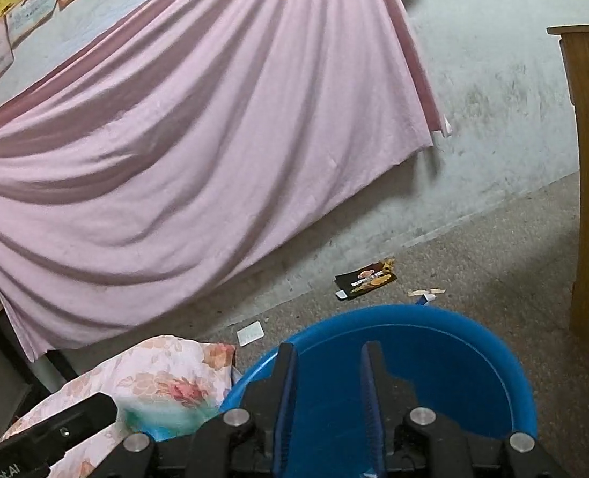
Query: At what distance from the camera does the bright blue basin at (508, 377) appear in inches? No need to be exact. Answer in a sentence.
Result: From the viewpoint of this photo, the bright blue basin at (508, 377) is 7 inches away.
Query: Point (569, 256) nearer to the lens than point (518, 472)? Reply YES or NO.
Result: NO
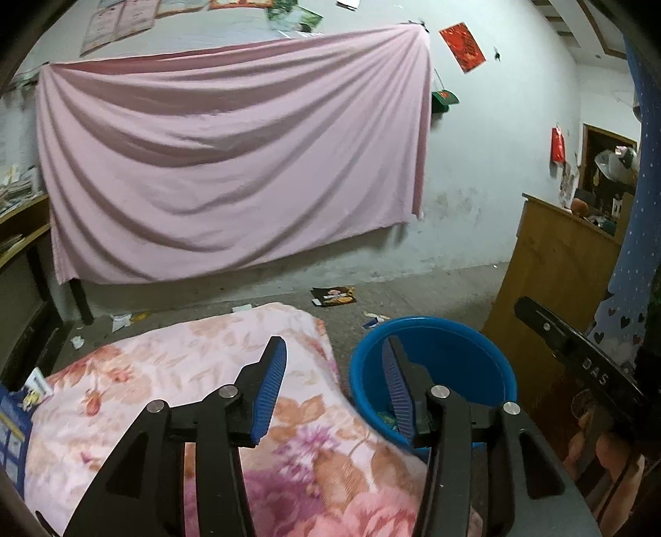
Query: At what distance from the camera does the floral blanket at (177, 393) appear in inches? No need to be exact. Answer in a sentence.
Result: From the viewpoint of this photo, the floral blanket at (177, 393) is 9 inches away.
Query: The blue plastic basin at (446, 330) nearer to the lens than the pink sheet at (231, 156)? Reply YES or NO.
Result: YES
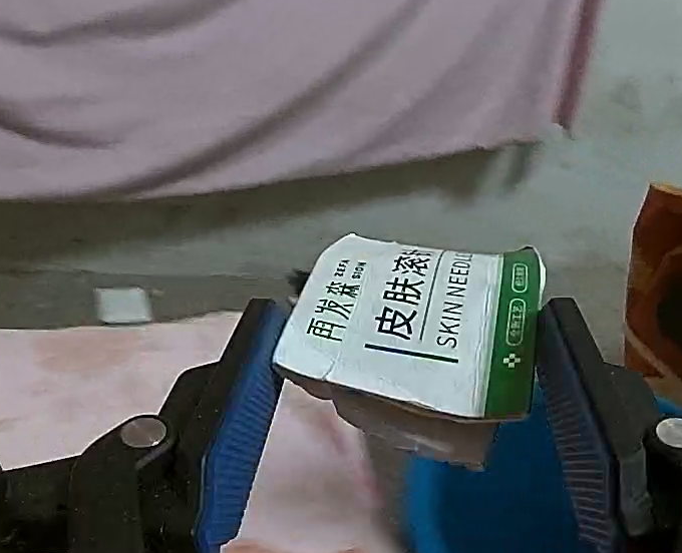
Query: At what distance from the camera does point (127, 230) appear in inches? No need to be exact. Answer in a sentence.
Result: From the viewpoint of this photo, point (127, 230) is 47 inches away.
Query: Point (482, 312) nearer to the lens than point (186, 39)? Reply YES or NO.
Result: YES
